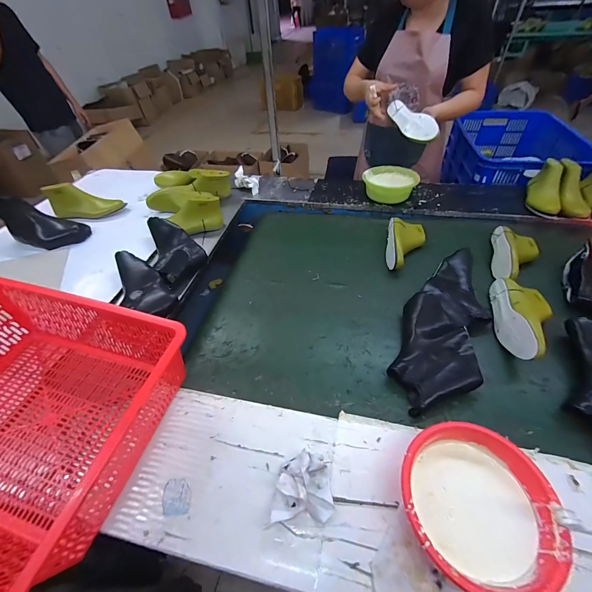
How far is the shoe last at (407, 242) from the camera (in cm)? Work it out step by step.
Opposite edges: (396, 217), (396, 270)
Physical size ≈ 15.7 cm
Apparent size = 270 − 217 = 53 px
Focal length ≈ 290 px
Distance = focal length × physical size ÷ apparent size = 290 × 15.7 ÷ 53 = 85.9 cm
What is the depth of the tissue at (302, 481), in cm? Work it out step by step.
Opposite edges: (318, 452), (318, 522)
Physical size ≈ 10.8 cm
Apparent size = 522 − 452 = 70 px
Distance = focal length × physical size ÷ apparent size = 290 × 10.8 ÷ 70 = 44.7 cm
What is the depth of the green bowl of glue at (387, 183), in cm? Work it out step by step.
Opposite edges: (362, 181), (420, 181)
Physical size ≈ 21.0 cm
Apparent size = 420 − 362 = 58 px
Distance = focal length × physical size ÷ apparent size = 290 × 21.0 ÷ 58 = 105.0 cm
